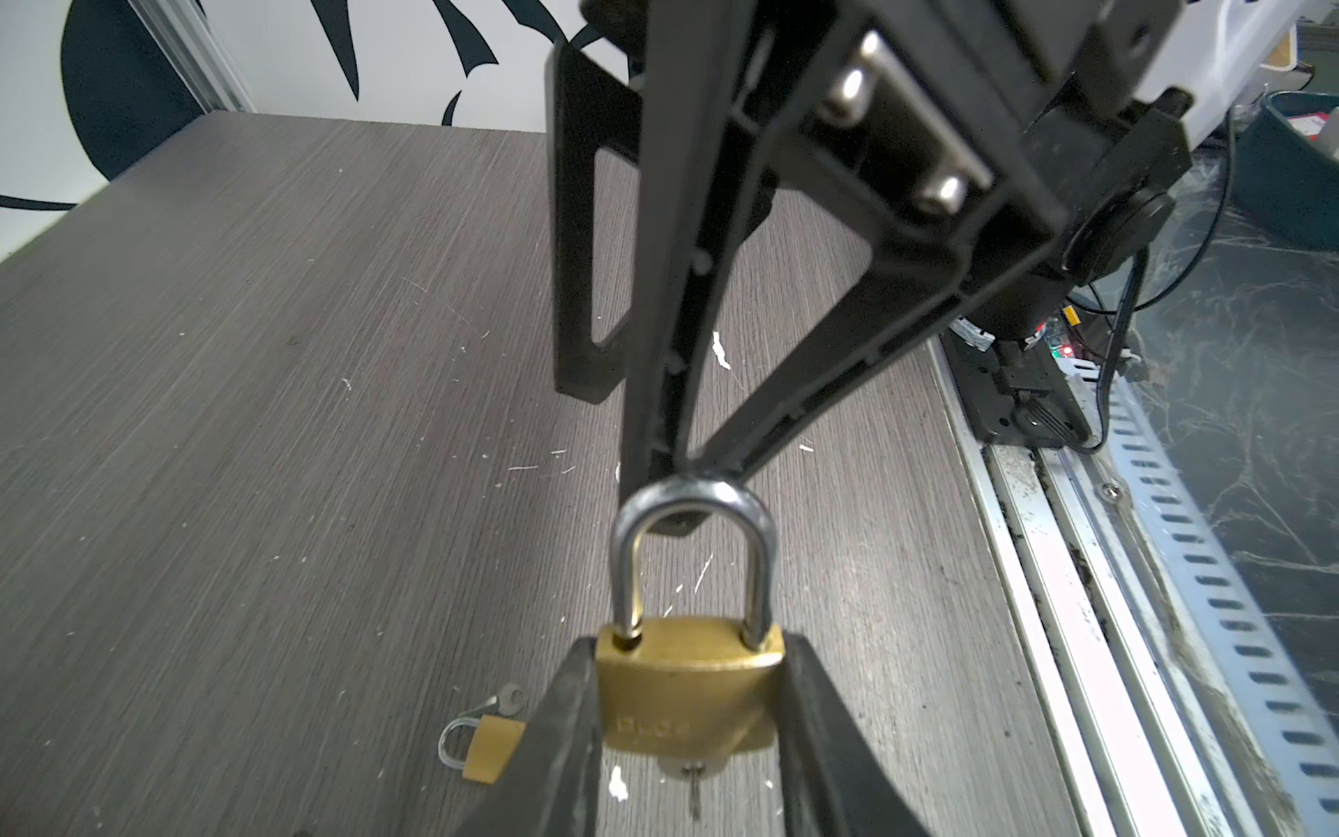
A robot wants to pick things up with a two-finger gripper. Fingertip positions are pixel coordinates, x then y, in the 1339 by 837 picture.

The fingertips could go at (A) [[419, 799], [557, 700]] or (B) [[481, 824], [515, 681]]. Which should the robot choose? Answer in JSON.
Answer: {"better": "B", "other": "slips"}

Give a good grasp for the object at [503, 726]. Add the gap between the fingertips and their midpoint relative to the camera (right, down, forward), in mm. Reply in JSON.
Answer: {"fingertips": [[458, 813], [494, 686]], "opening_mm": 41, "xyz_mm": [-89, 137, 198]}

